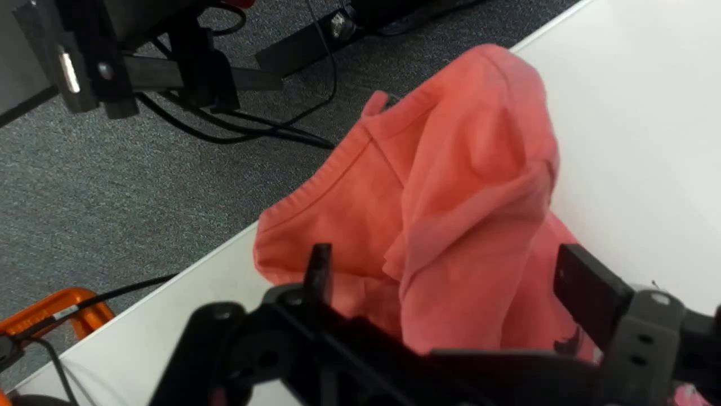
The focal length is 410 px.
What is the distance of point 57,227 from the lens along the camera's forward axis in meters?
1.213

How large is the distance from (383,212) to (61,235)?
1.338 metres

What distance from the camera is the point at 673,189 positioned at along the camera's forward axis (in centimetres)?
20.7

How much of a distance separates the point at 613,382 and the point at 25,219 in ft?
5.088

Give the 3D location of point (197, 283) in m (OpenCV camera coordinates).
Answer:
(-0.111, 0.054, 0.279)

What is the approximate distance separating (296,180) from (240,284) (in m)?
0.797

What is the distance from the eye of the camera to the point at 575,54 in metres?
0.197

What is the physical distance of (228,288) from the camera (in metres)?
0.275

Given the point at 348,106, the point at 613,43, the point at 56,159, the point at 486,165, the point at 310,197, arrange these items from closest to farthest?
1. the point at 486,165
2. the point at 613,43
3. the point at 310,197
4. the point at 348,106
5. the point at 56,159

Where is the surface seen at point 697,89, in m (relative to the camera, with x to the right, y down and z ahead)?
(0.155, -0.053, 0.192)

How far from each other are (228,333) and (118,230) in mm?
1267

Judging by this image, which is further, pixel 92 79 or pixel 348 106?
pixel 348 106

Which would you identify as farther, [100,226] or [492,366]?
[100,226]

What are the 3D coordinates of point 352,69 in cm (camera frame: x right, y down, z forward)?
(-2.3, -30.9, 94.7)

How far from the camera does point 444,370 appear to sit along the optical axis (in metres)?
0.081

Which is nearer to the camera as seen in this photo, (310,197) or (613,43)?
(613,43)

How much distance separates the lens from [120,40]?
0.206 m

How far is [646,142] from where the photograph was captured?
0.203 m

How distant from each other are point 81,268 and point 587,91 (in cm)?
142.8

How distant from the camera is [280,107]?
1003mm

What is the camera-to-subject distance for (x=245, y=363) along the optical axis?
0.356 ft

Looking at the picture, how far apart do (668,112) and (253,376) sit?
0.703 ft

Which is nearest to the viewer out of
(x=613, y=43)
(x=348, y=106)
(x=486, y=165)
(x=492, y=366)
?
(x=492, y=366)
